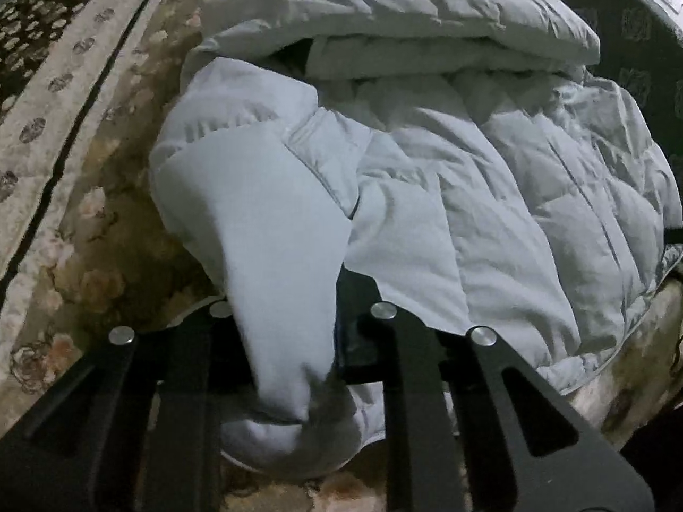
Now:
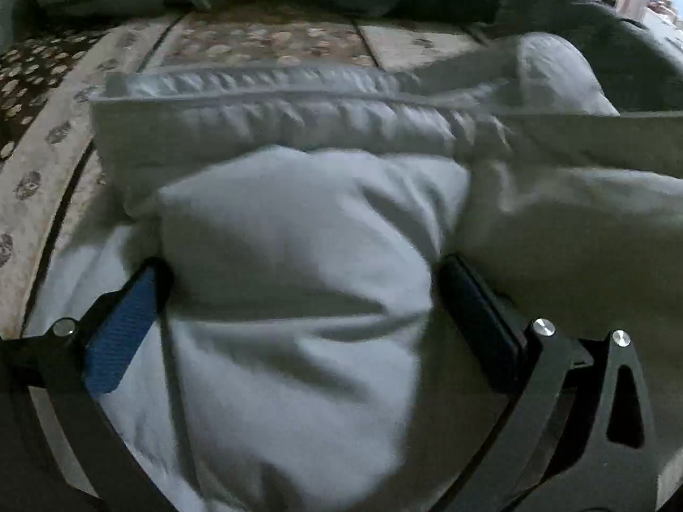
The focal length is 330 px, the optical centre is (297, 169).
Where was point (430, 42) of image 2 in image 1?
out of view
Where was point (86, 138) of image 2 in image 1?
out of view
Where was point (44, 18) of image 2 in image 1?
out of view
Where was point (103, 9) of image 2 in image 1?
out of view
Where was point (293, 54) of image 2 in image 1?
out of view
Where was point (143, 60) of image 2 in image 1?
out of view
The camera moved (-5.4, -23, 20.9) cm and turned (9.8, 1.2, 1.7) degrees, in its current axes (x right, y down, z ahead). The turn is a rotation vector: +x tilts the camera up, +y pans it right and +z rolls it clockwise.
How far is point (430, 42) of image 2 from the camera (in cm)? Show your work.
Match in image 1: out of view, so can't triangulate
Depth ~ 68.0 cm
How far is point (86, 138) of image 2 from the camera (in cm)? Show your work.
Match in image 1: out of view, so can't triangulate
Depth ~ 43.7 cm
